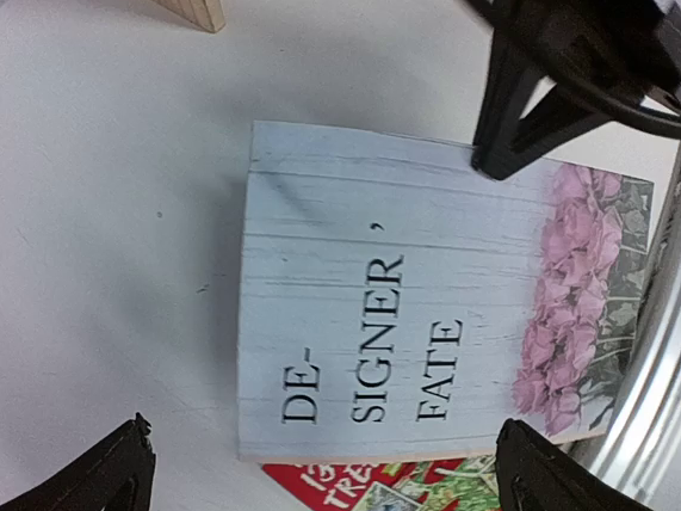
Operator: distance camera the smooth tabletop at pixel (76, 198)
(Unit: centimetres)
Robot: approximately 26.3 centimetres
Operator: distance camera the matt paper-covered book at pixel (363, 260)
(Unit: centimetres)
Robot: approximately 17.2 centimetres
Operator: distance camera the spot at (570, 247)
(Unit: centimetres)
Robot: approximately 18.4 centimetres
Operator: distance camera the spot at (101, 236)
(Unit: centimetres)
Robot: approximately 26.0 centimetres
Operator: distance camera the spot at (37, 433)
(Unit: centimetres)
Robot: approximately 23.2 centimetres
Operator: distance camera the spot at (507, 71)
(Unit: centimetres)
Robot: approximately 14.1 centimetres
